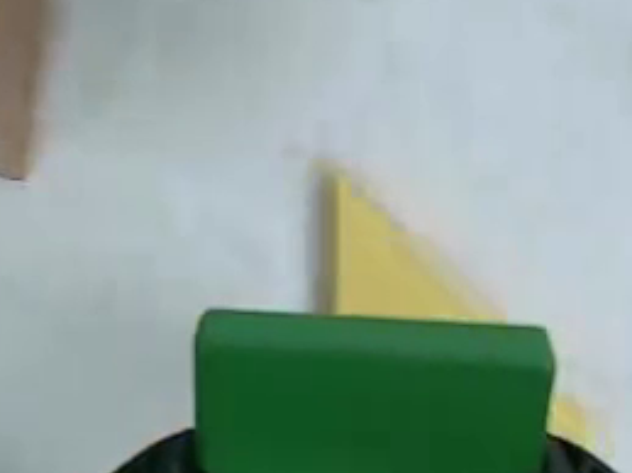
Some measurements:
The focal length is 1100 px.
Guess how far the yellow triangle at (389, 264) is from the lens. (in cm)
19.0 centimeters.
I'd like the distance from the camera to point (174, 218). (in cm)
19.5 centimeters.
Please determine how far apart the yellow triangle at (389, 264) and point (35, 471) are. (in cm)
8.6 centimeters.
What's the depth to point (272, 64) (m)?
0.181 meters.
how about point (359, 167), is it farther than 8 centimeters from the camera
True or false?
True.
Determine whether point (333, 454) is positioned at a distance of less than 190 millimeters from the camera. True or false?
True.
